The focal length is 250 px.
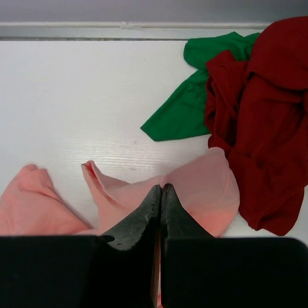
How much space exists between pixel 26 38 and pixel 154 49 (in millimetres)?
272

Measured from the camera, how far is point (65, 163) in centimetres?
50.1

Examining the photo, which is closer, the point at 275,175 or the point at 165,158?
the point at 275,175

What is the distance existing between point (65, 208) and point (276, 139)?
39.2cm

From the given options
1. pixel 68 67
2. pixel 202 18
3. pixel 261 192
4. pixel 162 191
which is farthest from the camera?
pixel 68 67

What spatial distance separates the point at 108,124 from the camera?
48.5cm

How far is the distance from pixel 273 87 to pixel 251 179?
0.134 metres

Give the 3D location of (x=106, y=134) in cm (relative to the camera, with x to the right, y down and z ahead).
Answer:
(-8.9, -3.7, 48.5)

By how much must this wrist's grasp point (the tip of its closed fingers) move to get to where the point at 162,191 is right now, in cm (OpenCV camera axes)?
(-0.1, -0.1, -1.9)

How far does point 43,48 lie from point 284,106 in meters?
0.465

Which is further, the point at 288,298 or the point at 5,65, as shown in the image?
the point at 5,65

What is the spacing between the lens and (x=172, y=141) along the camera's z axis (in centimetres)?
45.8

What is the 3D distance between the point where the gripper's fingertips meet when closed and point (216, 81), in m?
0.264

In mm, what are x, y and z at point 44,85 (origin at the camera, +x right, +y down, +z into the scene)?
(-216, -135, 517)

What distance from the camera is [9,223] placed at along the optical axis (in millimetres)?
518

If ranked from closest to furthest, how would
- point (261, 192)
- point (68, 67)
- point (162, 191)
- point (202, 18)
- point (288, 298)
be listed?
point (288, 298) < point (162, 191) < point (261, 192) < point (202, 18) < point (68, 67)

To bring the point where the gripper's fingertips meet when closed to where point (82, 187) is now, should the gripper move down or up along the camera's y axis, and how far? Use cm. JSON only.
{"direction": "down", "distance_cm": 4.4}

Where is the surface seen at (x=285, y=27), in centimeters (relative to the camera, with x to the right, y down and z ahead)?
(19.3, -18.6, 35.6)

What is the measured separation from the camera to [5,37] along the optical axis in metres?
0.545

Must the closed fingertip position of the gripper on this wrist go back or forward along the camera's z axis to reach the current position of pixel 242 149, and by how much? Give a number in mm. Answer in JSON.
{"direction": "forward", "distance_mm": 207}

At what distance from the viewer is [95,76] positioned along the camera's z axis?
1.621 ft

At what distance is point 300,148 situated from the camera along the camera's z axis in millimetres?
376

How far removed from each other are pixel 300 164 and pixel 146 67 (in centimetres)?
31.5

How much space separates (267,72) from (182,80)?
0.538 feet

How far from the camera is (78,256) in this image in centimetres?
3.3

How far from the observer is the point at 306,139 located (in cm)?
37.5

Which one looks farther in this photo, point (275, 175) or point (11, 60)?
point (11, 60)
